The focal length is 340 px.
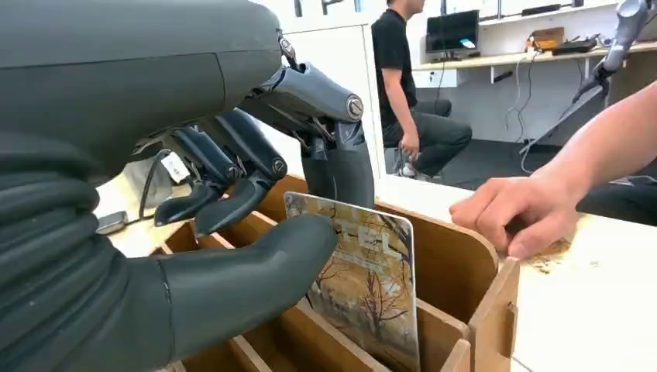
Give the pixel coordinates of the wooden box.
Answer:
[464, 271]

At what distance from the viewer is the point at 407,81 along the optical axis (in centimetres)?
179.9

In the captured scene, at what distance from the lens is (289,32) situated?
0.391 meters

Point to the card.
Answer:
(364, 287)

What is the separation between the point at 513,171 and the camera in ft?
7.165

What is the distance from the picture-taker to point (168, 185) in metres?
0.600

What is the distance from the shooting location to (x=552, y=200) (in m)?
0.326

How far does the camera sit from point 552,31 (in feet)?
7.303
